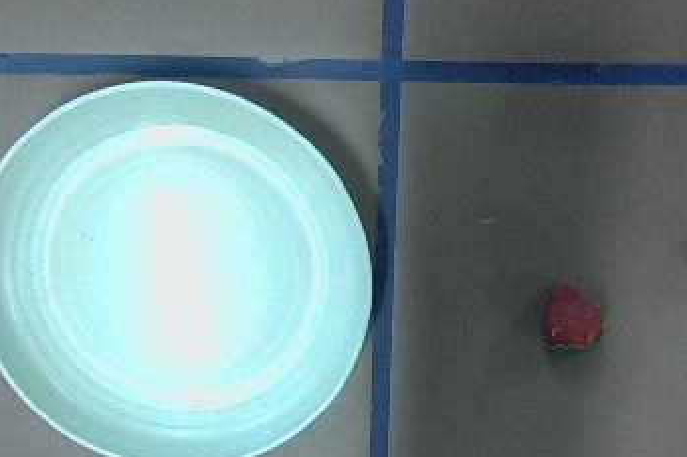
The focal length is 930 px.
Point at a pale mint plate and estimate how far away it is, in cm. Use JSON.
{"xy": [173, 272], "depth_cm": 46.9}
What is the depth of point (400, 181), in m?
0.461
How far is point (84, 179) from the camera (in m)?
0.453
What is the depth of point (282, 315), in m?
0.473
